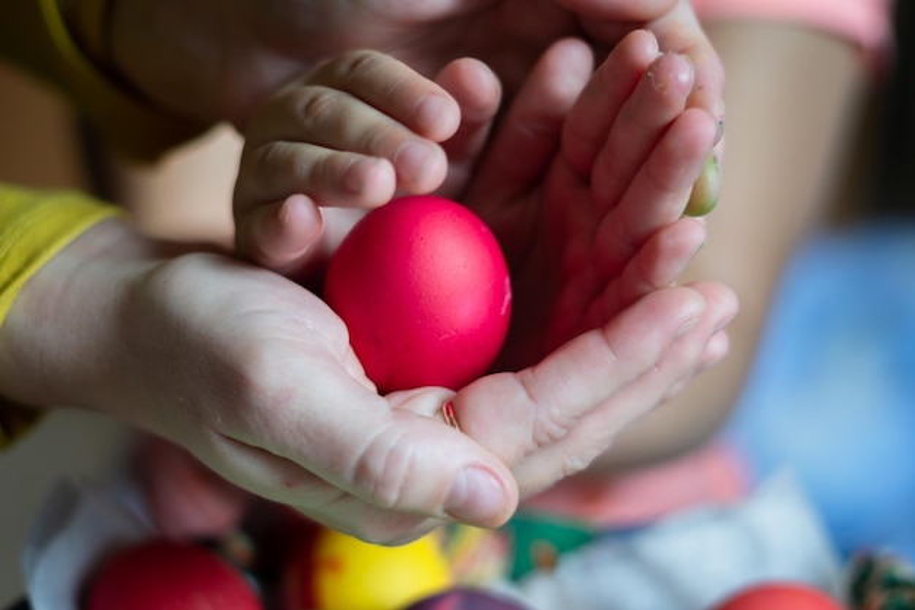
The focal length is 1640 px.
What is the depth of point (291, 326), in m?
0.377
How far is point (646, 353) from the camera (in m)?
0.394
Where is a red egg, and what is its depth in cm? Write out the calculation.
Location: (421, 293)
Edge pixels: (395, 199), (447, 386)
Size in pixels = sqrt((447 - 395)^2 + (386 - 199)^2) = 194 px
True size ≈ 4.8 cm
Depth = focal length * true size / size in pixels = 1640 * 4.8 / 194 = 40.6 cm
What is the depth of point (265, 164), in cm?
41.0
